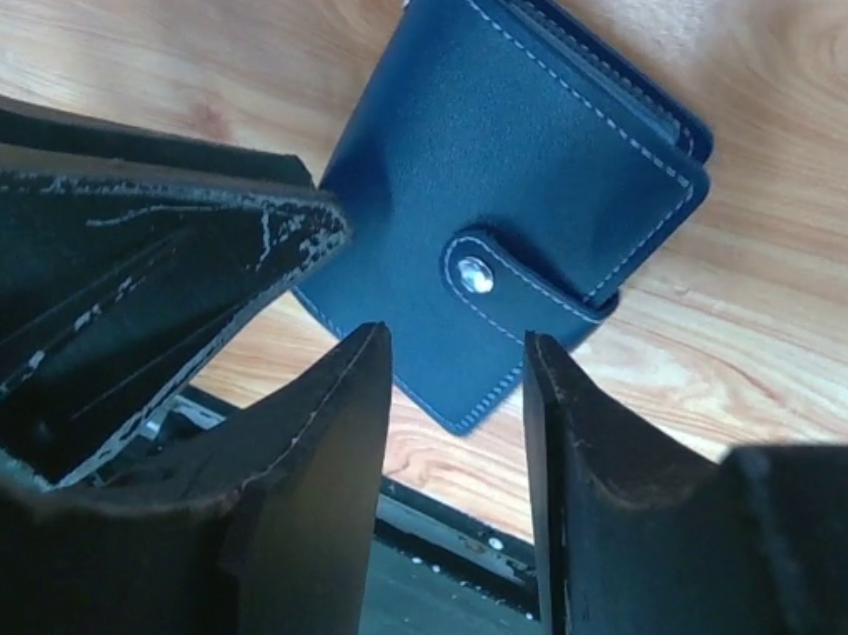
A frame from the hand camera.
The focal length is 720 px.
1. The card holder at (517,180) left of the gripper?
no
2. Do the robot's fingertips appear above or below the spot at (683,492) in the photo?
The robot's fingertips appear above the spot at (683,492) in the photo.
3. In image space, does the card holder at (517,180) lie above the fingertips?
Yes.
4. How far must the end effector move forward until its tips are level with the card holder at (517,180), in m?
The forward offset of the card holder at (517,180) from the gripper's fingertips along the tool axis is 0.03 m.
